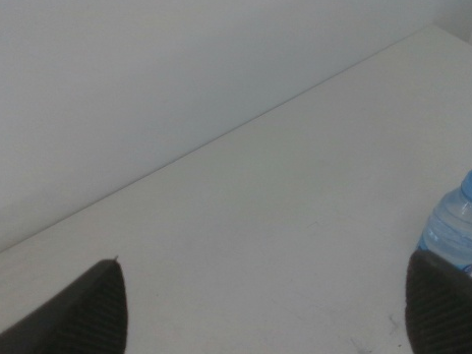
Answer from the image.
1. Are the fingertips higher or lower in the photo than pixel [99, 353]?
Higher.
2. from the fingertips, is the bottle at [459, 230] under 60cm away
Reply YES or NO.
YES.
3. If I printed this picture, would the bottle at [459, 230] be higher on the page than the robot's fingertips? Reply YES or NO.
YES.
